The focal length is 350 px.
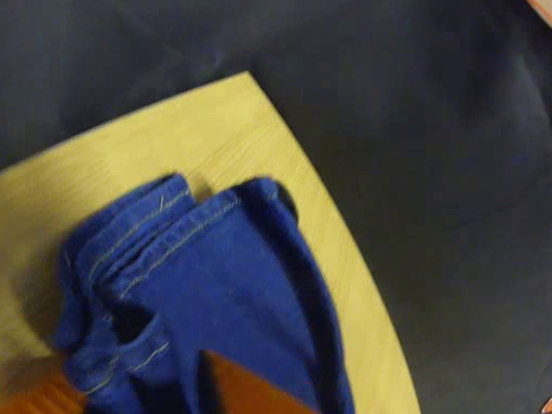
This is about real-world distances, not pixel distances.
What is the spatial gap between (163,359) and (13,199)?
0.12m

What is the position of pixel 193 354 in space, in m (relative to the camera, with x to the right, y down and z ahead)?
(-0.040, 0.092, 0.171)

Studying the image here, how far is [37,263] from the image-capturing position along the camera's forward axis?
0.417 ft

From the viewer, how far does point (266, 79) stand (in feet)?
1.51

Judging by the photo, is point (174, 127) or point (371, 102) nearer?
point (174, 127)

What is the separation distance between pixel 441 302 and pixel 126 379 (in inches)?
22.46

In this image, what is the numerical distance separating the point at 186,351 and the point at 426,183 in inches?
16.08

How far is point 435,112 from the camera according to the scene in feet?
1.31

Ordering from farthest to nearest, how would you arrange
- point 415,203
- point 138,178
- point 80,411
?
point 415,203
point 138,178
point 80,411

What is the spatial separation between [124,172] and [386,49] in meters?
0.36

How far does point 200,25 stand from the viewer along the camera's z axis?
39.6 centimetres

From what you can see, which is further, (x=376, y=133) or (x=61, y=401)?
(x=376, y=133)

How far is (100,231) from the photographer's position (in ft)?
0.51

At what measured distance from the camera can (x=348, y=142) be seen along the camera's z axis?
47.6cm

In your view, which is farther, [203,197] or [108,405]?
[203,197]

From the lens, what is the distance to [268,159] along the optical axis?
39.9 centimetres

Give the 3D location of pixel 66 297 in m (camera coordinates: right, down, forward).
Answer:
(-0.087, 0.046, 0.125)

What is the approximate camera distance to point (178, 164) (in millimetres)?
250

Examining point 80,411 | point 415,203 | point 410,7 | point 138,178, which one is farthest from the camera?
point 415,203

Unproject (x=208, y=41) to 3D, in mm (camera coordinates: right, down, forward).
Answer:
(-76, -254, 417)

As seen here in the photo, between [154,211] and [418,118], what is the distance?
0.37 meters

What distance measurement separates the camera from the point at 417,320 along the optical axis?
0.59 metres

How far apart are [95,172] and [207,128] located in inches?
5.87
